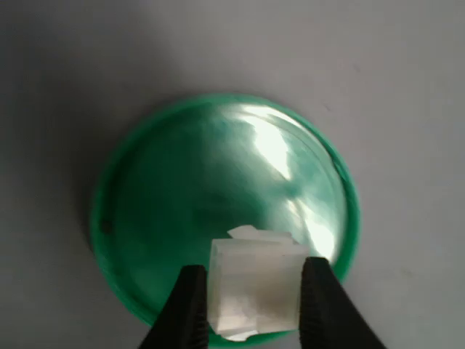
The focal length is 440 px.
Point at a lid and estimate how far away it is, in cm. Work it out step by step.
Pixel: (181, 189)
Edge pixels: (90, 230), (347, 170)
Apparent size = sqrt((347 - 90)^2 + (230 - 170)^2) = 264 px
Actual size ≈ 8.8 cm
Depth = focal length * actual size / apparent size = 440 * 8.8 / 264 = 14.7 cm
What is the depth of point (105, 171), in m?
0.143
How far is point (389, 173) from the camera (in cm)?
15.4
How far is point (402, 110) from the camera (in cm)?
14.8
